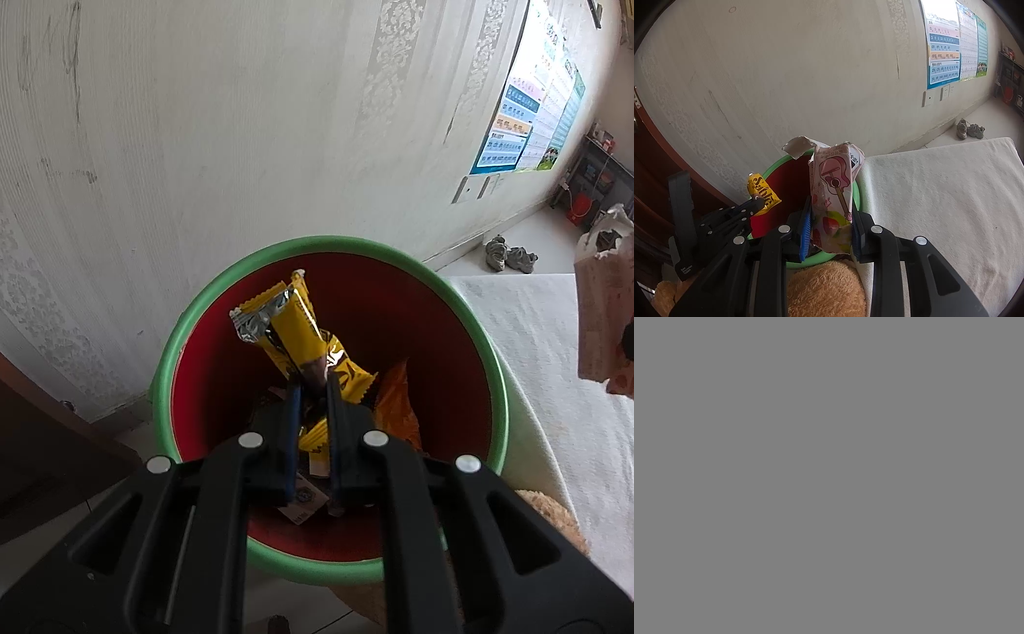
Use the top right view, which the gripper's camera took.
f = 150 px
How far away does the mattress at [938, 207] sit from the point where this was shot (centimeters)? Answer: That's 20.5 centimeters.
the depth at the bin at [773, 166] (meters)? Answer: Looks like 0.340 meters.
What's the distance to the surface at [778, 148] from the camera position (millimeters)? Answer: Somewhere near 494 millimeters.
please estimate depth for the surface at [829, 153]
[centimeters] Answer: Looks like 10.3 centimeters.
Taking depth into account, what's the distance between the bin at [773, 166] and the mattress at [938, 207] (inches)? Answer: About 14.2 inches, straight-line.
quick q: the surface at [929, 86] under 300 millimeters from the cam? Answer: no
